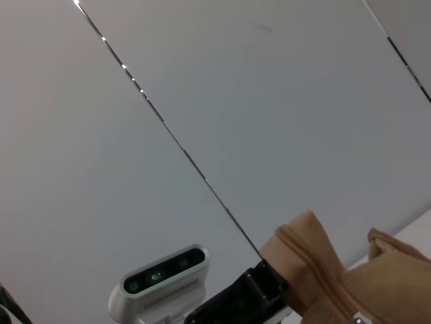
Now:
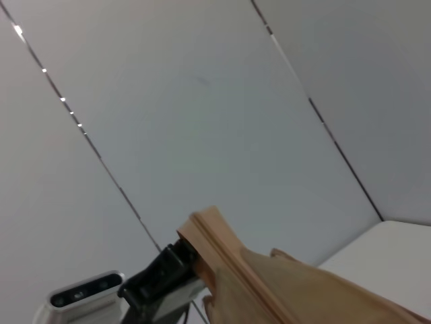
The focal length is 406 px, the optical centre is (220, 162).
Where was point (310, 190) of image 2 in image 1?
[392, 143]
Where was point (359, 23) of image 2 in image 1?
out of view
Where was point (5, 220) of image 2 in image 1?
[78, 191]
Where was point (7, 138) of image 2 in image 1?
[73, 109]
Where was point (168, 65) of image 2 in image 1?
[227, 17]
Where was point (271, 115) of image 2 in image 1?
[345, 61]
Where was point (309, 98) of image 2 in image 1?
[388, 37]
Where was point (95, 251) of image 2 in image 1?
[167, 217]
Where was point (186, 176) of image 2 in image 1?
[253, 136]
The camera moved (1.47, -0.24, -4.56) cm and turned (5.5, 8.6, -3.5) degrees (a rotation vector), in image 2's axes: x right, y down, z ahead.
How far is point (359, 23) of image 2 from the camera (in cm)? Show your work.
Same point in image 1: out of view, so can't triangulate
Depth ~ 68.1 cm
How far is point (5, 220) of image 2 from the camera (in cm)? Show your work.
Same point in image 1: (78, 191)
Lens distortion: small
With the camera's turn undone = (78, 191) rotated by (-5.5, -8.6, 3.5) degrees = (0, 223)
Shift in x = 0 - 5 = -5 px, too small to triangulate
Depth ~ 71.2 cm
